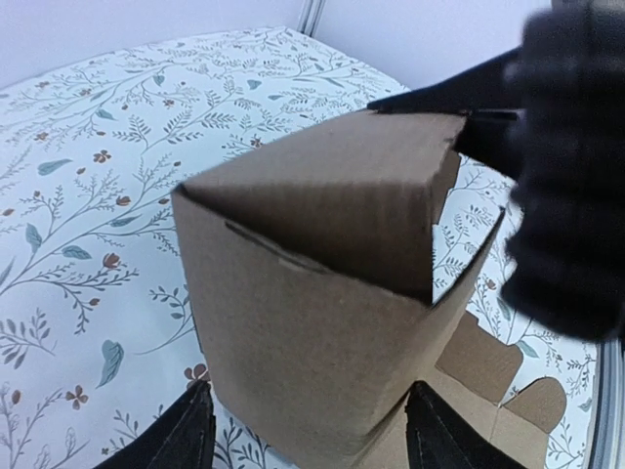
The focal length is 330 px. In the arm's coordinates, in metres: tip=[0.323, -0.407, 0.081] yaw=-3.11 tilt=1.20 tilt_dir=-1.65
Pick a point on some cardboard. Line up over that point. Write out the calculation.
Cardboard: at (305, 234)
Spot straight below the gripper: (311, 402)
Error right in the image ≈ -0.015 m
Error up in the image ≈ 0.017 m
Image right, in the arm's axes = (cos(yaw), sin(yaw)) = (cos(-3.11), sin(-3.11)) = (-1.000, -0.032)
Image up, in the arm's axes = (-sin(yaw), cos(yaw)) = (0.032, -1.000)
Move = error right × image right + error up × image up = -0.015 × (-1.000, -0.032) + 0.017 × (0.032, -1.000) = (0.016, -0.017) m
New position = tip + move = (0.323, -0.407) + (0.016, -0.017) = (0.339, -0.424) m
Length of the move = √(0.016² + (-0.017)²) = 0.023 m
Lined up before moving (within 0.02 m)? 0.023 ≥ 0.02, so no
